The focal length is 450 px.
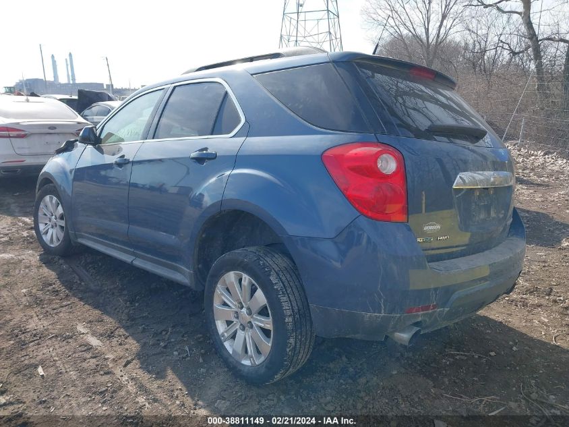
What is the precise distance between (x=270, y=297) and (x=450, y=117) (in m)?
1.52

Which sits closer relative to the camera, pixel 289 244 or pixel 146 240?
pixel 289 244

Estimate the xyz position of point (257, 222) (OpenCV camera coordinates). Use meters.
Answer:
(-0.17, 0.06, 2.78)

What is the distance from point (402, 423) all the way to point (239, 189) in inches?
59.1

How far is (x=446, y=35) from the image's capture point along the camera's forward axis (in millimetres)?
25103

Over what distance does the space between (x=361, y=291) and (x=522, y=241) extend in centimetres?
137

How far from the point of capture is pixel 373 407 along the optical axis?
7.82 ft

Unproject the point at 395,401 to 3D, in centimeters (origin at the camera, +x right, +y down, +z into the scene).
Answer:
(60, 102, 244)

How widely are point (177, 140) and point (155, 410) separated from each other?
1.75m

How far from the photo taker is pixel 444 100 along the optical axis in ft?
9.29

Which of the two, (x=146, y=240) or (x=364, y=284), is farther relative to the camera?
(x=146, y=240)

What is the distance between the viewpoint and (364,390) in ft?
8.28

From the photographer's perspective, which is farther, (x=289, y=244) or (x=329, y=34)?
(x=329, y=34)

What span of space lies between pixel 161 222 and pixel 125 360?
3.05ft

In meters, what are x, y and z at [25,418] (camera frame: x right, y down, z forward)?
(-1.34, 1.06, 2.32)

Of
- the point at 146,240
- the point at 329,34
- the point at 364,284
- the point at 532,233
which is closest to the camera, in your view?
the point at 364,284

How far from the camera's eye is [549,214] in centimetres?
662

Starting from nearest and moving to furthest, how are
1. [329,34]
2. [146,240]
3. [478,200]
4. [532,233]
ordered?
[478,200] < [146,240] < [532,233] < [329,34]

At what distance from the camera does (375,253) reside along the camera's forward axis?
6.84ft

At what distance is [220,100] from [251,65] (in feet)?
1.02

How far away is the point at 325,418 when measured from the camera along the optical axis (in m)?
2.31

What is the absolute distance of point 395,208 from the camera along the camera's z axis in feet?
7.03

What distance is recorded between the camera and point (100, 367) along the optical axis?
2763mm
